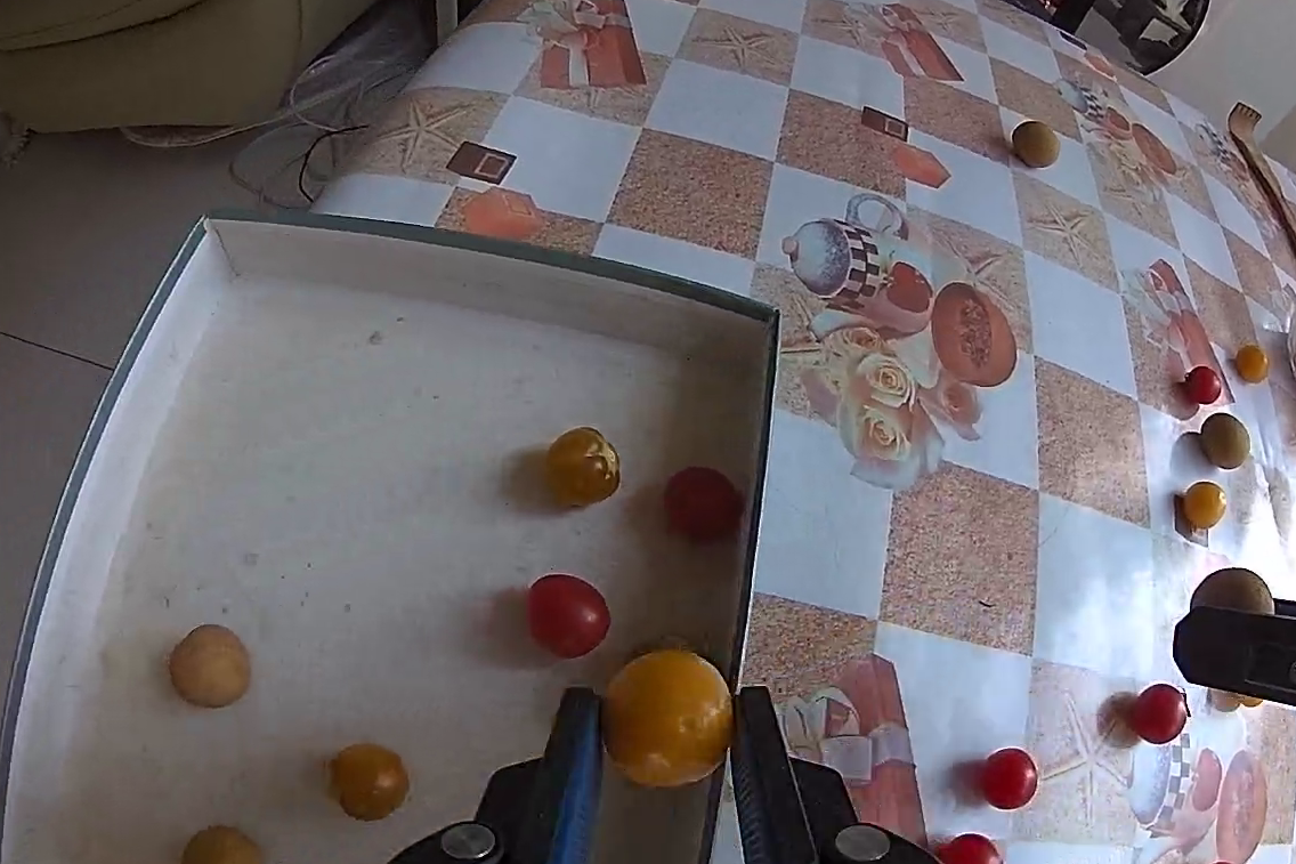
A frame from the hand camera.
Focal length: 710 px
Going by the photo, to move the white tray located at (333, 404) to where the orange-yellow fruit located at (670, 724) is, would you go right or left?
A: left B: right
Answer: B
Depth relative to the camera, the white tray located at (333, 404) vs the orange-yellow fruit located at (670, 724): closer or farther?
A: closer B: farther
Answer: B
Down or up: in the picture, where is the white tray located at (333, 404) compared with the orange-yellow fruit located at (670, 724)?
A: down B: up
Answer: B
From what you can see, is the orange-yellow fruit located at (670, 724) too wide to fit between fingers opened to 9.8 mm?
A: No B: Yes
Answer: B
